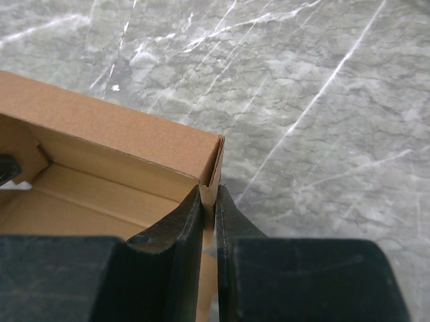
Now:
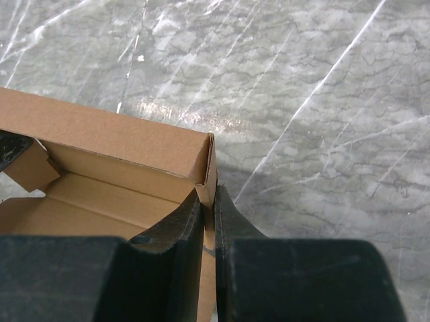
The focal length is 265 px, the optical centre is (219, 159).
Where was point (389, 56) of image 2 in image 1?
[349, 107]
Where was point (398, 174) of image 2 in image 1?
[358, 211]
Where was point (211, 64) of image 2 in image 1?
[190, 101]
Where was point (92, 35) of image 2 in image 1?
[61, 58]
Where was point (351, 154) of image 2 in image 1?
[319, 193]
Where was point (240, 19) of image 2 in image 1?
[219, 61]
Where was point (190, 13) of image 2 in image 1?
[170, 49]
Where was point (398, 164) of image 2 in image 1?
[358, 202]
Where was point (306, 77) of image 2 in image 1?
[279, 120]
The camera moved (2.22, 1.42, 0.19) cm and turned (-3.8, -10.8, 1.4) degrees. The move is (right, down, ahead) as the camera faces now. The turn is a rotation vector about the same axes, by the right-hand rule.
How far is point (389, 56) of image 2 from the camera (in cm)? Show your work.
Same point in image 1: (349, 107)
Lens distortion: small
Without the rotation = (349, 107) rotated by (3.8, 10.8, -1.4) degrees = (419, 76)
Disparity in x = 419 - 389 = 30 px
Pixels from centre = 419 - 219 = 200 px
Depth = (focal length * move right - pixels from centre * move ahead) / disparity = (265 * 2.22 - 200 * 0.19) / 30 = (588.3 - 38) / 30 = 550.3 / 30 = 18.3 cm
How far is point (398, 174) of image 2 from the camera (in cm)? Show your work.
Same point in image 1: (358, 211)
Lens distortion: small
Without the rotation = (358, 211) rotated by (3.8, 10.8, -1.4) degrees = (429, 194)
Disparity in x = 429 - 398 = 31 px
Pixels from centre = 429 - 219 = 210 px
Depth = (focal length * move right - pixels from centre * move ahead) / disparity = (265 * 2.22 - 210 * 0.19) / 31 = (588.3 - 39.9) / 31 = 548.4 / 31 = 17.7 cm
